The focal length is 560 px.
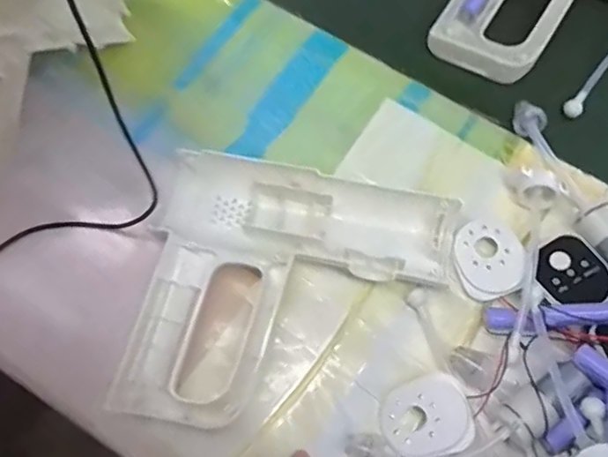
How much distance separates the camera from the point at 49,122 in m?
0.42

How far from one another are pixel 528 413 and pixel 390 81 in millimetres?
261

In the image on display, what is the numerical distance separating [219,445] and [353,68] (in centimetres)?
30.0

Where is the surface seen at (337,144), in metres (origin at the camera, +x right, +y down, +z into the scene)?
(0.026, -0.065, 0.437)

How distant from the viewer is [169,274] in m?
0.39

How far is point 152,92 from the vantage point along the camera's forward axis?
17.91 inches

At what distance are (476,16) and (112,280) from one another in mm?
368

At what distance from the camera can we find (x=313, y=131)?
1.445ft

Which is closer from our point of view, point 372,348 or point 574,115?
point 372,348

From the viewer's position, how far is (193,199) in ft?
1.36

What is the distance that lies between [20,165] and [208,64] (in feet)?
0.54

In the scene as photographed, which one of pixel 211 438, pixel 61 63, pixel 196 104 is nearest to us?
pixel 211 438

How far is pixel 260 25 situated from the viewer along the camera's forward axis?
47.7cm

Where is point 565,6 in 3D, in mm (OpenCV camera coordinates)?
(219, -186, 473)

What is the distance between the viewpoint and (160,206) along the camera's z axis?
0.41 m

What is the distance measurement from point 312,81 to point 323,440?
0.27 m

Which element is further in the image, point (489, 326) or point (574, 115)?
point (574, 115)

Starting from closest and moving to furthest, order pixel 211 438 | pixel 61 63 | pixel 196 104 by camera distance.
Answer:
pixel 211 438, pixel 61 63, pixel 196 104

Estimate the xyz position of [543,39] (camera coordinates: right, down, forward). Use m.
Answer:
(0.196, -0.155, 0.463)

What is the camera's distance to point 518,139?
44.2cm

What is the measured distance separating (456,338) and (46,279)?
0.30 m

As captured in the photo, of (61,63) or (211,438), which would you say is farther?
(61,63)

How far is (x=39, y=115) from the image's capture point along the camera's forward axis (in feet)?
1.36
